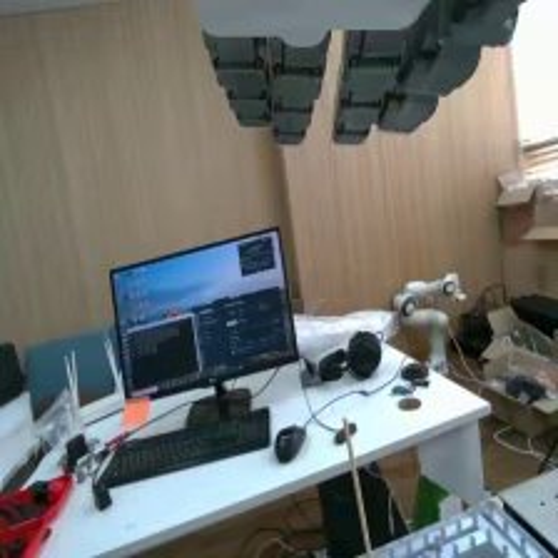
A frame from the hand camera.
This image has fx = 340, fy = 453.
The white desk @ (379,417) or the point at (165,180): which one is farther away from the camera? The point at (165,180)
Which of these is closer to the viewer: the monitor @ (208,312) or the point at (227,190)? The monitor @ (208,312)
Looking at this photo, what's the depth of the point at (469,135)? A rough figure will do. Approx. 3.0 metres
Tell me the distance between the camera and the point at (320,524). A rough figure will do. Approx. 1.6 metres
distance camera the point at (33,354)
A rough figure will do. Approx. 2.3 metres
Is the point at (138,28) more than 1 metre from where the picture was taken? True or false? True
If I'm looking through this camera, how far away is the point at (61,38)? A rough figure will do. Approx. 2.5 metres
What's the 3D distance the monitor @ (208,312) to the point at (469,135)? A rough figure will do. Approx. 2.9 metres
